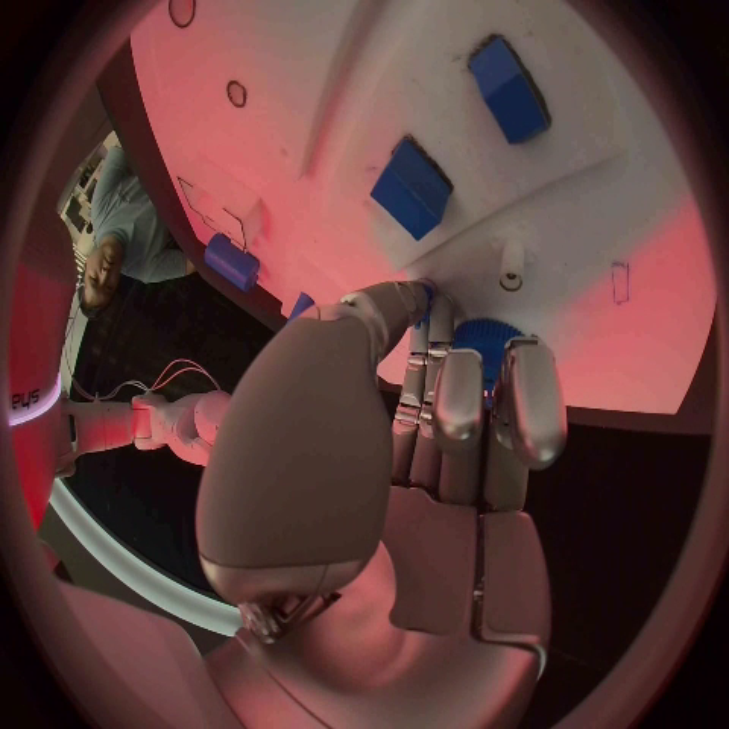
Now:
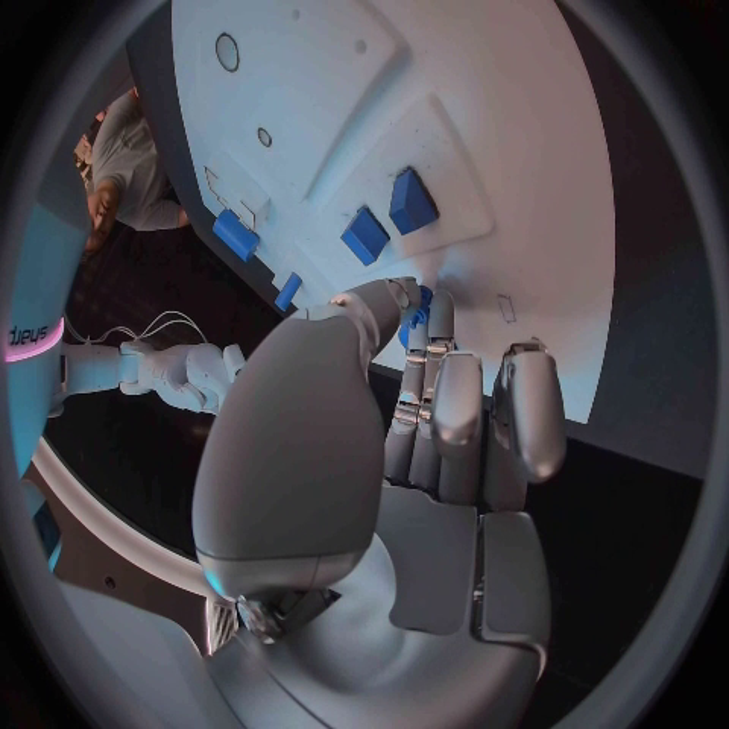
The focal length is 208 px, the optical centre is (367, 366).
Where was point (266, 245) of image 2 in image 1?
[267, 267]
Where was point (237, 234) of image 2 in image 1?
[232, 260]
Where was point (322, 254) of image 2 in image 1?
[337, 258]
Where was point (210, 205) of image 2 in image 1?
[199, 233]
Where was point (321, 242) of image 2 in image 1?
[334, 239]
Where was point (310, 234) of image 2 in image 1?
[318, 232]
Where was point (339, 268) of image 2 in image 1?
[362, 272]
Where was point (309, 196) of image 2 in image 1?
[309, 168]
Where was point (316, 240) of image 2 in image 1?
[327, 239]
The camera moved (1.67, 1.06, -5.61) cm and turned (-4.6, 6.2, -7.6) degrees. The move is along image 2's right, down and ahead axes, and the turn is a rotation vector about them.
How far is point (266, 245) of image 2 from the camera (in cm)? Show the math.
Same point in image 1: (267, 267)
Lens distortion: too large to triangulate
Depth by eye: about 24.9 cm
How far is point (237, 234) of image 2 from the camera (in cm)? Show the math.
Same point in image 1: (232, 260)
Lens distortion: too large to triangulate
Depth by eye: about 21.5 cm
